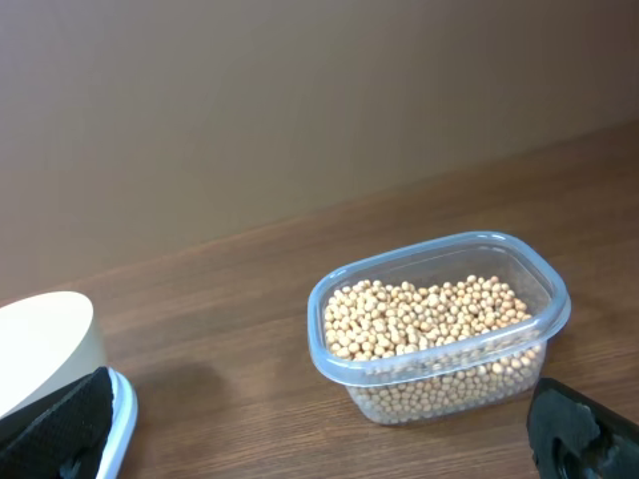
(1) What depth would a depth sensor at the camera report for the surface at (57, 338)?
Solution: Approximately 36.2 cm
(2) Which is farther out, the surface at (321, 137) or the surface at (409, 233)?
Solution: The surface at (321, 137)
(3) I'm wondering how far the surface at (57, 338) is from the surface at (321, 137).
Solution: Approximately 38.1 cm
(4) Guess how far the surface at (32, 132) is from the lens.
Solution: Approximately 55.1 cm
(5) Judging from the image, how far is the surface at (409, 233) from the surface at (294, 117)?
Solution: Approximately 21.4 cm
